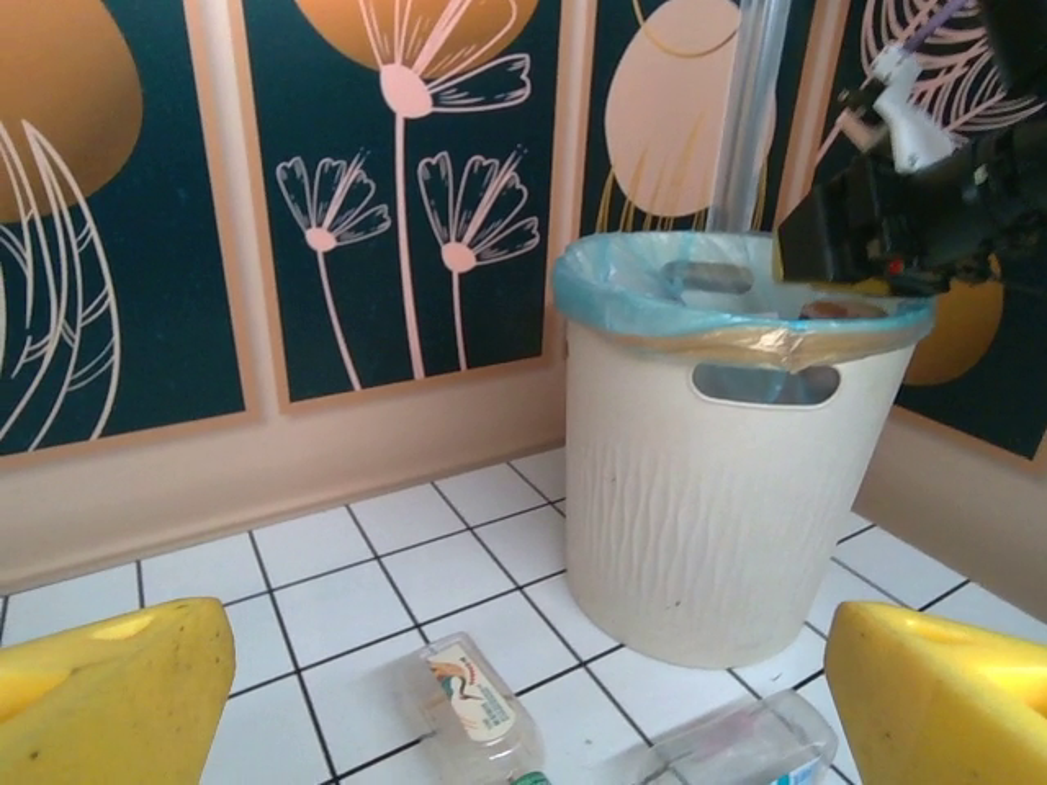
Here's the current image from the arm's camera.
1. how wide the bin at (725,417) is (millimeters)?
222mm.
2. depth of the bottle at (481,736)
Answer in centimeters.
39.0cm.
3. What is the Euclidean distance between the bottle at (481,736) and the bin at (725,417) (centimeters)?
24.5cm.
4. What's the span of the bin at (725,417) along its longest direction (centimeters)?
37.7cm.
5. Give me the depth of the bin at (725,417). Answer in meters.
0.403m.
